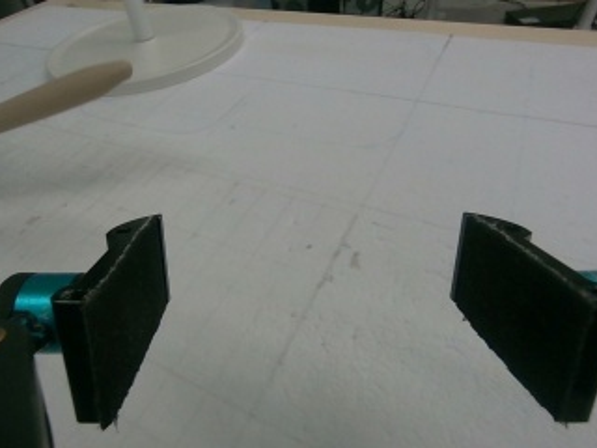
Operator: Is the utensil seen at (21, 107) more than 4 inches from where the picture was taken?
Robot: Yes
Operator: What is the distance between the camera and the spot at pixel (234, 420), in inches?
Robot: Around 6.1 inches
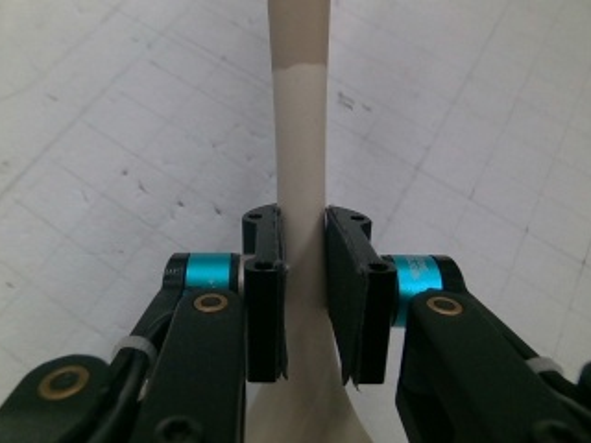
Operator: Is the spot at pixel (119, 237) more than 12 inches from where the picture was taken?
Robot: No
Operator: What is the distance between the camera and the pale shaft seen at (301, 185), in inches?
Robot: Around 3.6 inches
